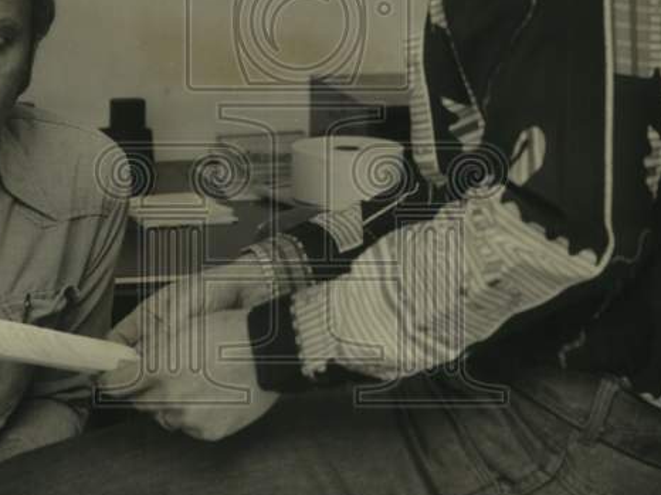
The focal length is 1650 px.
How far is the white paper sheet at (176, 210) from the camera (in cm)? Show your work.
Opposite edges: (129, 216), (233, 208)
True size ≈ 12.1 cm
Size in the image = sqrt((233 - 129)^2 + (216 - 208)^2) = 104 px
Distance from the camera = focal length * true size / size in the image = 1650 * 12.1 / 104 = 192.0 cm
